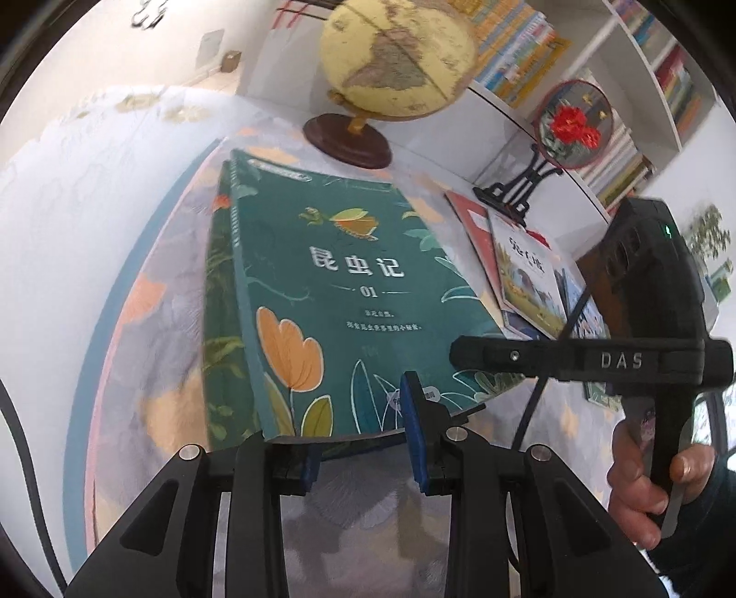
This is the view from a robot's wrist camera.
Question: Is the green book near (349, 294) less than 33 centimeters out from the lens? Return a boolean.
Answer: True

Question: Between the point at (430, 160) and the floral tablecloth near (152, 322), which is nearer the lens?
Answer: The floral tablecloth near (152, 322) is in front.

Question: Relative to the camera, is the point at (250, 110) farther off than the point at (282, 478)? Return a boolean.
Answer: True

Question: How much distance lies between the point at (543, 205) and the floral tablecloth near (152, 322), point to point?
Answer: About 76.2 centimeters, straight-line.

Question: Let me know the depth of the point at (593, 346).
Answer: The camera is 8.2 centimeters from the point at (593, 346).

